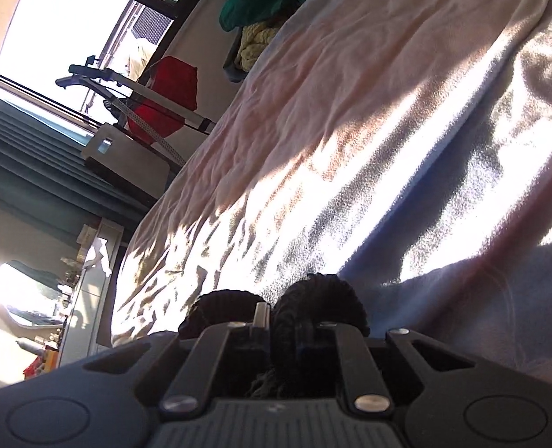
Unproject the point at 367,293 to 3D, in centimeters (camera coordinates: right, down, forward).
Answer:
(5.3, 4.0, 18.1)

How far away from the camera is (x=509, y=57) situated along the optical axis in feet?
0.49

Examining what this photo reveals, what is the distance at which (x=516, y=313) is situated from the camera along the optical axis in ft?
0.34

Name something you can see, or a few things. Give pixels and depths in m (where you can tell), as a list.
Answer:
- black ribbed band (315, 297)
- sunlit sheet (361, 135): 0.257 m

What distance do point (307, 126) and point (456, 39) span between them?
182 millimetres

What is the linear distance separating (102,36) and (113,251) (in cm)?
128.1

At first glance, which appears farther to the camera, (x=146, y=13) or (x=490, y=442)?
(x=146, y=13)

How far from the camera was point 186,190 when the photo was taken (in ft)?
1.89

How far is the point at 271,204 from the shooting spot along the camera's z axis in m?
0.34

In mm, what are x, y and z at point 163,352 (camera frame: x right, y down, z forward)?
(-29, 33, 76)

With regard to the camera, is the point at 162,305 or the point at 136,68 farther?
the point at 136,68

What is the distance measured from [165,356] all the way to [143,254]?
2.000 feet

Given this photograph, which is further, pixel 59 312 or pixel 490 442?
pixel 59 312

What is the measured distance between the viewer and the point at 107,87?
1.07 m

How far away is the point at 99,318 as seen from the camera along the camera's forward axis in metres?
1.39

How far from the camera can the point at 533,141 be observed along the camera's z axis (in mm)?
125

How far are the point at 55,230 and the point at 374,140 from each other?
7.673ft

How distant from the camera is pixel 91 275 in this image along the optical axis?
1.52m
